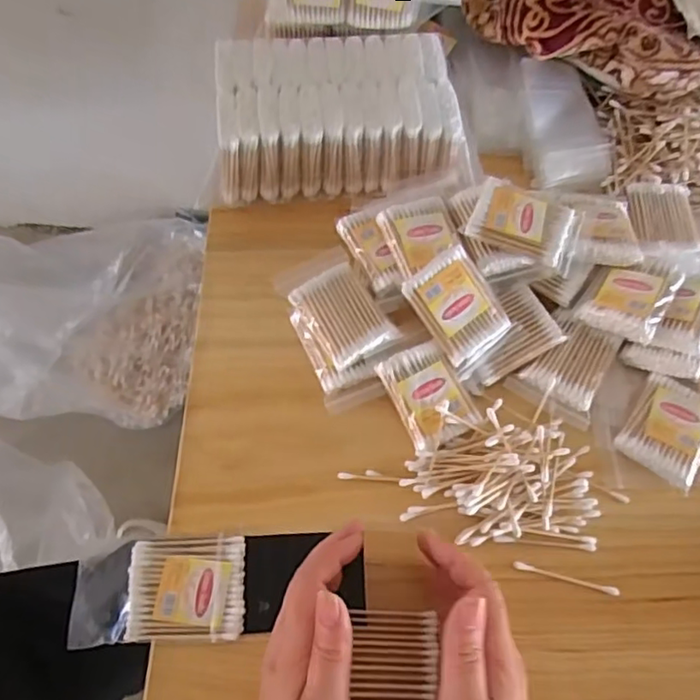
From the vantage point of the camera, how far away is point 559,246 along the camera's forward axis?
45.6 cm

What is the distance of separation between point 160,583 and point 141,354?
1.844ft

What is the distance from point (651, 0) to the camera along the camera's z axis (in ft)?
1.805

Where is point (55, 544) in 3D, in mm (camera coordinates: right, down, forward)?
(-383, 253, 779)

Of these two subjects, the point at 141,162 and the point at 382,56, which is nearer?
the point at 382,56

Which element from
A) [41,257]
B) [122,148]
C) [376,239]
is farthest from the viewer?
[122,148]

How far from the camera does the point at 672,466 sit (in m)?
0.435

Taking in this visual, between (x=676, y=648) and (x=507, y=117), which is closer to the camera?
(x=676, y=648)

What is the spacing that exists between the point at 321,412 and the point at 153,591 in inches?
6.41

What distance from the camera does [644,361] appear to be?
18.33 inches

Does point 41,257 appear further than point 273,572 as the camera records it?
Yes

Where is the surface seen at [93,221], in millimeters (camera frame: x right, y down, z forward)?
(-493, -248, 1154)

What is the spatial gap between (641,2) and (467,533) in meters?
0.502

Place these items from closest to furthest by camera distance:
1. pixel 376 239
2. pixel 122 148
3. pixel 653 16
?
1. pixel 376 239
2. pixel 653 16
3. pixel 122 148

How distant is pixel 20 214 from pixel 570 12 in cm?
101.2

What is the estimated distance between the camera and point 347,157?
49.9 centimetres

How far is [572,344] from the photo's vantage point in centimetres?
47.1

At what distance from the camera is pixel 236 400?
0.454 meters

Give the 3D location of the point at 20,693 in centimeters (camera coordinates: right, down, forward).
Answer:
(-24.4, 25.4, 44.4)

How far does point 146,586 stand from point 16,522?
0.508m

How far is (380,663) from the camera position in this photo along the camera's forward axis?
15.06 inches

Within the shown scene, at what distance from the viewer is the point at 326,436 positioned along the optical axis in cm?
44.1

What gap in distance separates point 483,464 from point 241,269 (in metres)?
0.250
